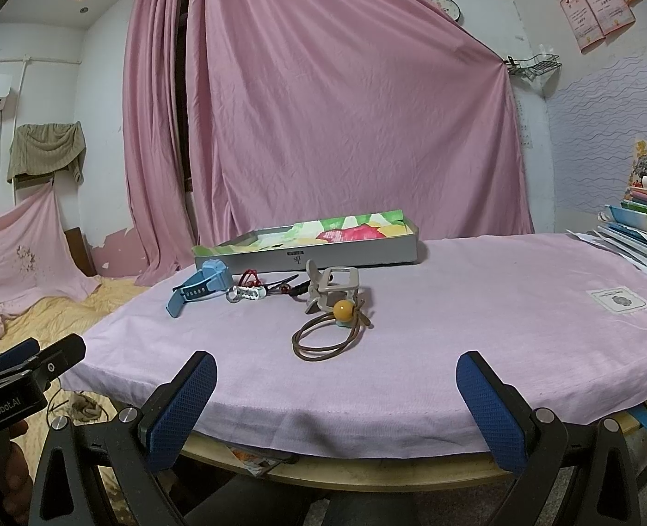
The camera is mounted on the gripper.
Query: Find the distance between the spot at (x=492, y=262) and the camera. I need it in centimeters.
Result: 33.0 cm
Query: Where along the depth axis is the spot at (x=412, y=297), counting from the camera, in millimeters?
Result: 270 mm
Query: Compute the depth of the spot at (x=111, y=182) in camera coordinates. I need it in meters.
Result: 1.679 m
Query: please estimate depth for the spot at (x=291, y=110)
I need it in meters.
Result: 1.152 m
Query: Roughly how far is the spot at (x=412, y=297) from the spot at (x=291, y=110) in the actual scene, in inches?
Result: 45.9 in
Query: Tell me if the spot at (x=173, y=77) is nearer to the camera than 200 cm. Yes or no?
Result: Yes
